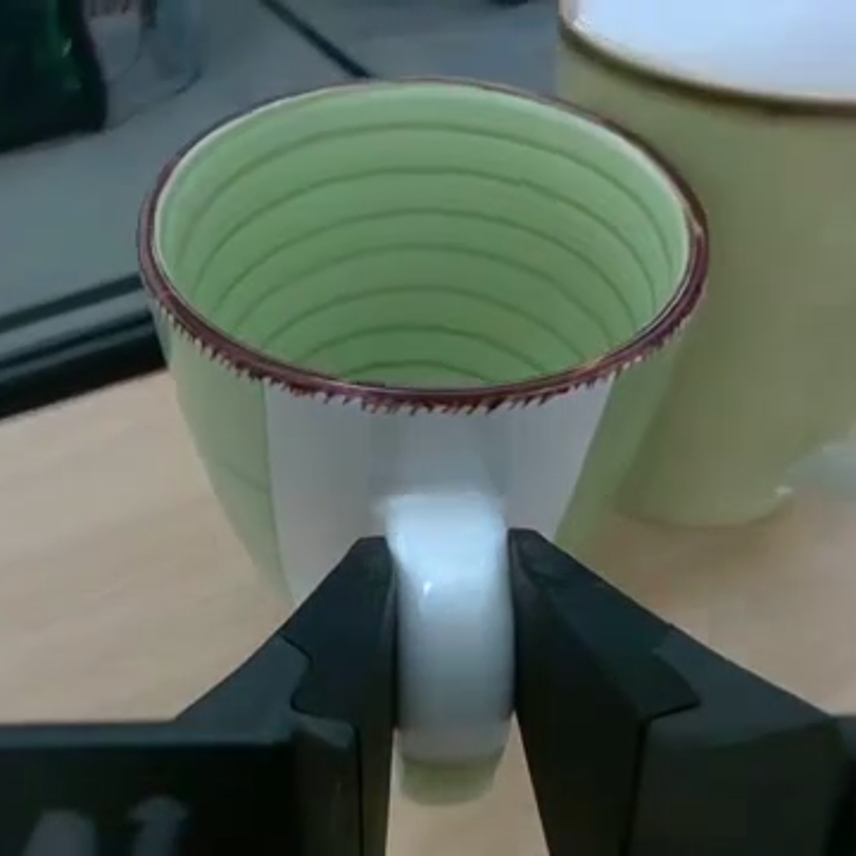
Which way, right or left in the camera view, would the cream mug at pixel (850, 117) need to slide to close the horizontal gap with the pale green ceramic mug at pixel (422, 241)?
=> left
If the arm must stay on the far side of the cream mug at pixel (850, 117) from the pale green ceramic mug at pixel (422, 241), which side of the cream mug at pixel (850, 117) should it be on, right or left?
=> right
